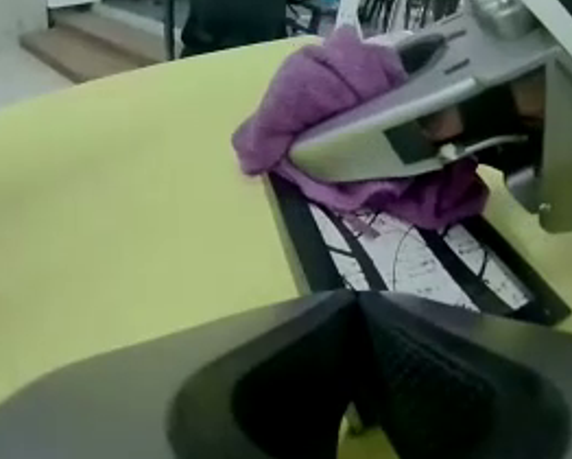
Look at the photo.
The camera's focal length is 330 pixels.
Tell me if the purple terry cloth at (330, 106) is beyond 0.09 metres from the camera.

yes

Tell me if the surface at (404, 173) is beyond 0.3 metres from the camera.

no

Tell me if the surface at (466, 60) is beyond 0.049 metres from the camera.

yes

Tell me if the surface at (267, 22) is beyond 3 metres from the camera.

no

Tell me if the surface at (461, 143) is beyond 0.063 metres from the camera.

yes

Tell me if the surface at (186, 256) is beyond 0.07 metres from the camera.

yes

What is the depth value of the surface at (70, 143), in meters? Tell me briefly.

0.208 metres, roughly.

